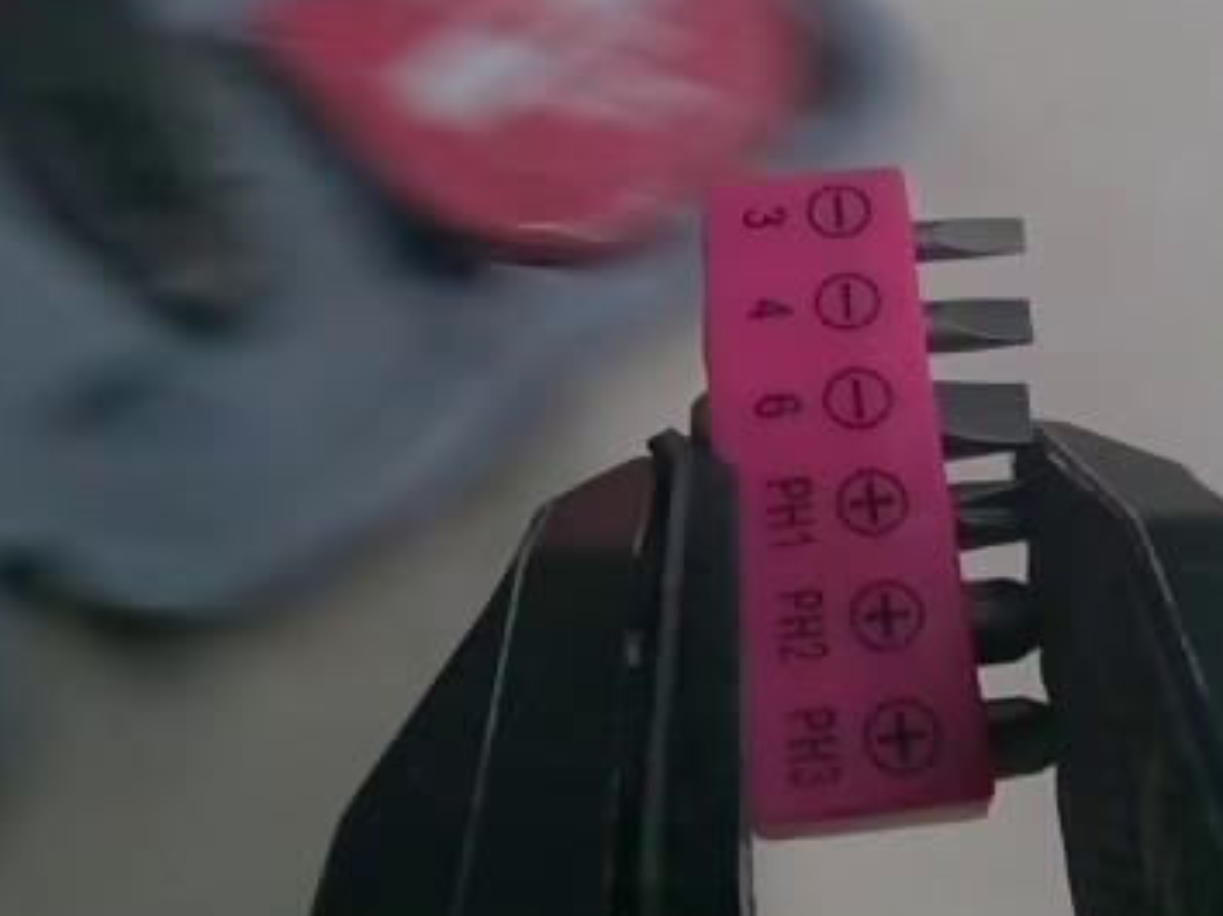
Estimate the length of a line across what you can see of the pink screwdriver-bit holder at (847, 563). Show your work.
True span: about 4.7 cm
Edge pixels: (806, 175), (876, 824)
Span in pixels = sqrt((876 - 806)^2 + (824 - 175)^2) = 653 px
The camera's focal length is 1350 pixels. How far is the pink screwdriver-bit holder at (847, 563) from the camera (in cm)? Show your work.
Distance from the camera = focal length * true span / span in pixels = 1350 * 4.7 / 653 = 9.7 cm
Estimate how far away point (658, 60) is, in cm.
18.2
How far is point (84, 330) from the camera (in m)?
0.160
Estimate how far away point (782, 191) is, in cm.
10.2
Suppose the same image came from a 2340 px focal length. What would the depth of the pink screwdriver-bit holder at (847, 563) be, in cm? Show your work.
Distance from the camera = focal length * true span / span in pixels = 2340 * 4.7 / 653 = 16.8 cm
